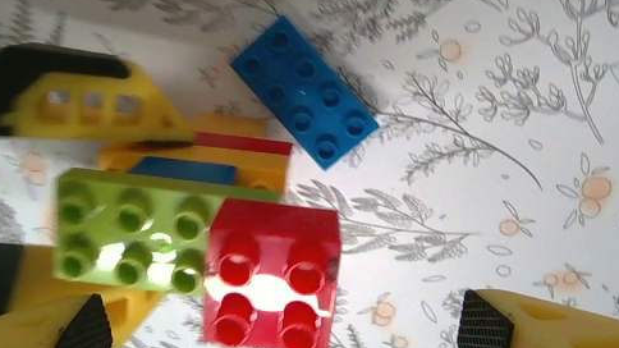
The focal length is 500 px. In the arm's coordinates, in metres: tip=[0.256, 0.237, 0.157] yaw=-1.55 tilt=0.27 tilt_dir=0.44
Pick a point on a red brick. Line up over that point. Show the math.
Red brick: pixel (273, 274)
Spot straight below the gripper: (293, 269)
Error right in the image ≈ -0.004 m
Error up in the image ≈ -0.002 m
Image right, in the arm's axes = (cos(yaw), sin(yaw)) = (cos(-1.55), sin(-1.55)) = (0.021, -1.000)
Image up, in the arm's axes = (-sin(yaw), cos(yaw)) = (1.000, 0.021)
Move = error right * image right + error up * image up = -0.004 * (0.021, -1.000) + (-0.002) * (1.000, 0.021) = (-0.002, 0.004) m
Goal = tip + move = (0.256, 0.237) + (-0.002, 0.004) = (0.254, 0.241) m
Distance to move = sqrt((-0.002)^2 + 0.004^2) = 0.004 m
Already lined up (within 0.02 m)? 0.004 < 0.02, so yes
